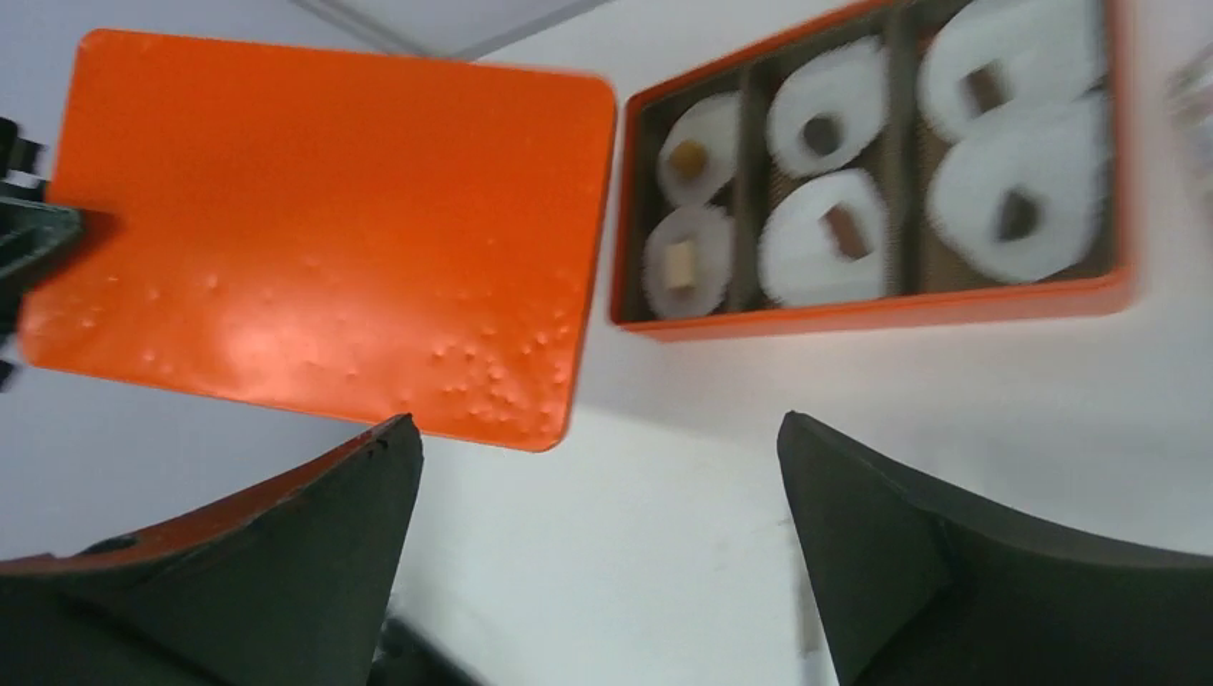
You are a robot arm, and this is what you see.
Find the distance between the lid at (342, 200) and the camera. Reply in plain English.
13.0 in from the camera.

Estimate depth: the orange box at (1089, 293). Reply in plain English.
Somewhere near 11.3 in.

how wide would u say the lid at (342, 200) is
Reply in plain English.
Maybe 7.8 in.

